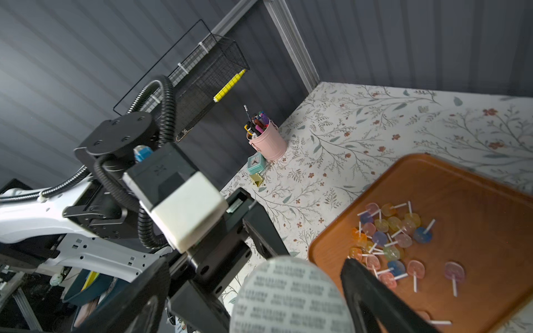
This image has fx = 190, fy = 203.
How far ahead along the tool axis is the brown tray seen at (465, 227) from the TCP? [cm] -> 15.1 cm
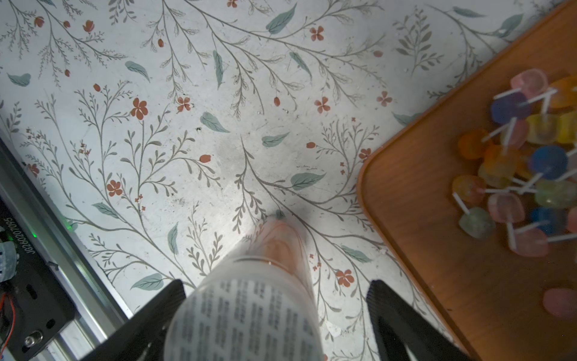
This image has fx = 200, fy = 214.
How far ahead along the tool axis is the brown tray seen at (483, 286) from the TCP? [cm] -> 5.1 cm
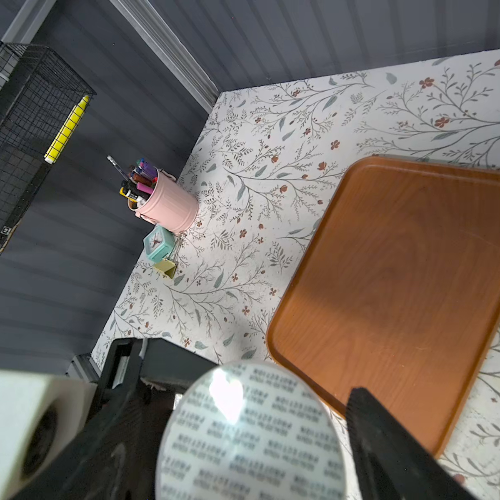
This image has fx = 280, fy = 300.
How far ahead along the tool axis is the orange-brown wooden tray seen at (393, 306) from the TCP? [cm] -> 20.3 cm
